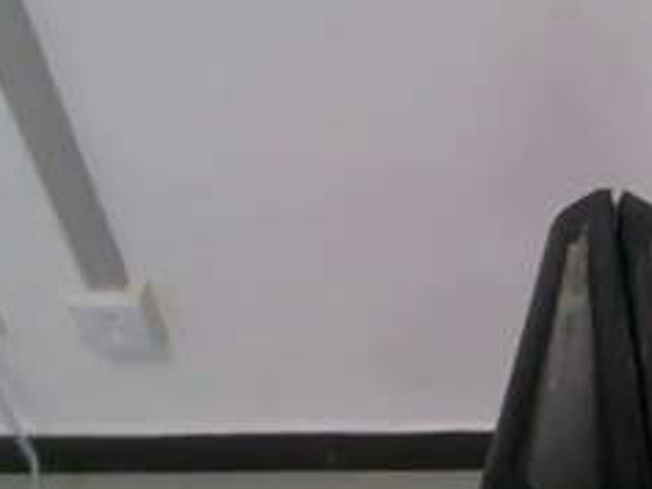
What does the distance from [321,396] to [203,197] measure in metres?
0.29

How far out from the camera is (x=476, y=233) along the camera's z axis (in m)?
0.86

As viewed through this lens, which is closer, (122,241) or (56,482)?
(122,241)

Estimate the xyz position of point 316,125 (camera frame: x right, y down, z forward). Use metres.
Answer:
(-0.005, -0.101, 0.802)

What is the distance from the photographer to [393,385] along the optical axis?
1.02 metres

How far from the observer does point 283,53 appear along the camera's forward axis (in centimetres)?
76.2

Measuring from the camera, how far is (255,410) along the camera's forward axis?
1.07 m

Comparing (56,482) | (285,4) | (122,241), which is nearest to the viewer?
(285,4)

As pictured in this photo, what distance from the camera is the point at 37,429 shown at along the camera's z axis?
114.2 centimetres

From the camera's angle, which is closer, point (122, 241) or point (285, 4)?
point (285, 4)

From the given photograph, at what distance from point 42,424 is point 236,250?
1.255 ft

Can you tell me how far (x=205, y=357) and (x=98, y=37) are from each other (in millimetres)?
380

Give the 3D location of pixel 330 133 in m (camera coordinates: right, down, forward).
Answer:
(0.007, -0.095, 0.806)

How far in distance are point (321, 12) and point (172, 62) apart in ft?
0.44

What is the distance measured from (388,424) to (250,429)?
0.16m

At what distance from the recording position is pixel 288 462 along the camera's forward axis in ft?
3.67

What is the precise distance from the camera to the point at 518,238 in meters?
0.85

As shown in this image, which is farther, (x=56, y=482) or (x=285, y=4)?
(x=56, y=482)

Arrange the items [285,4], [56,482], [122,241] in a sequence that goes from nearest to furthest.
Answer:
[285,4] < [122,241] < [56,482]

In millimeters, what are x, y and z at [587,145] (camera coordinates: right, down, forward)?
(228, -88, 771)

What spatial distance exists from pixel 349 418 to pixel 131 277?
29.3cm

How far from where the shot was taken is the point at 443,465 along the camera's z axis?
3.564ft

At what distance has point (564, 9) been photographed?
0.69 meters
